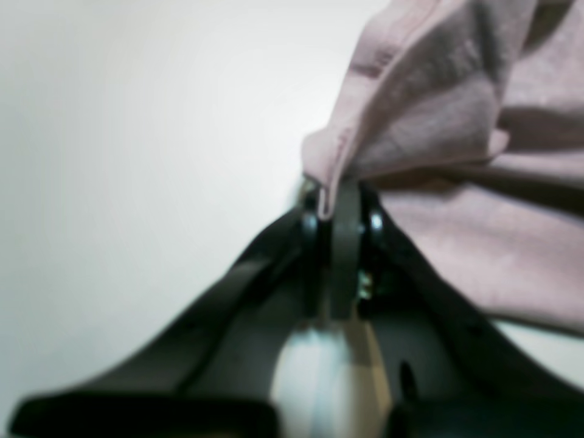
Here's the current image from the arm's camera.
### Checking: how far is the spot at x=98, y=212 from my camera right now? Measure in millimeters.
about 140mm

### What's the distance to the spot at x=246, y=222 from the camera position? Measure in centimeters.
about 13.3cm

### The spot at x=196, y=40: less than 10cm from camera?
nope

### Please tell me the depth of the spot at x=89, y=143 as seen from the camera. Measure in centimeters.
about 14.9cm

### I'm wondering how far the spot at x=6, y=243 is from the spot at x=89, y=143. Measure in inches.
about 2.0in

